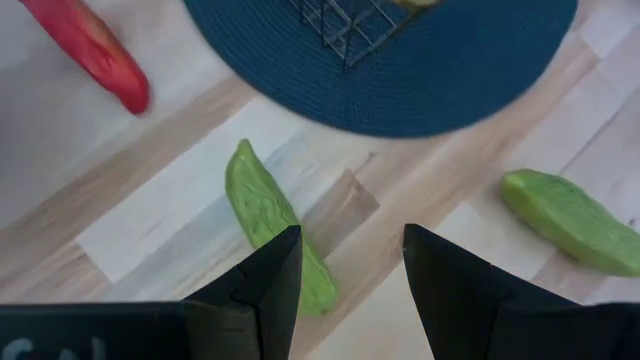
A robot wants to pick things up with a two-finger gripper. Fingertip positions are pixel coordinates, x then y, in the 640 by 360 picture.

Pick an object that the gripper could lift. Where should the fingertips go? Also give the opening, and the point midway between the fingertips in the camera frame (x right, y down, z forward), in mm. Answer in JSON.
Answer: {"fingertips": [[220, 212], [288, 175]], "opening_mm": 57, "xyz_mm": [-50, 7, 240]}

